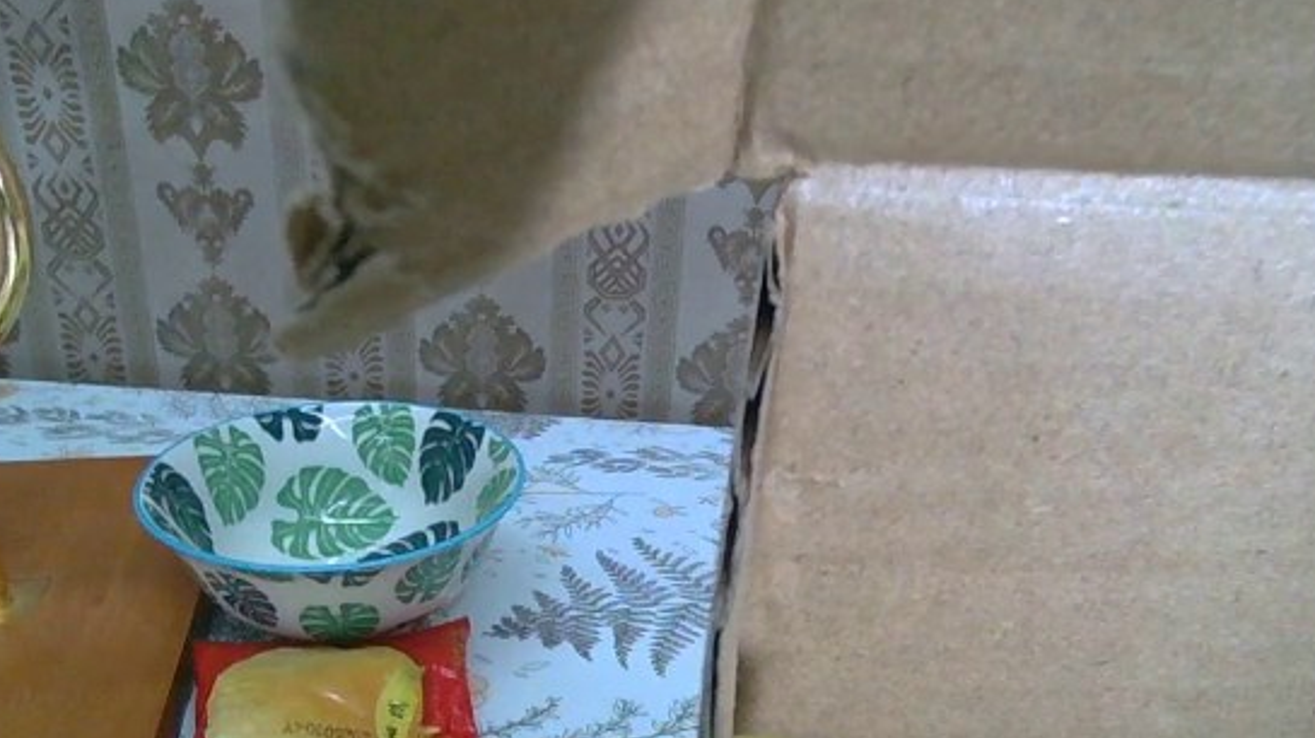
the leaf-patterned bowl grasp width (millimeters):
103
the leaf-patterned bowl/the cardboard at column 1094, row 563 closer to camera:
cardboard
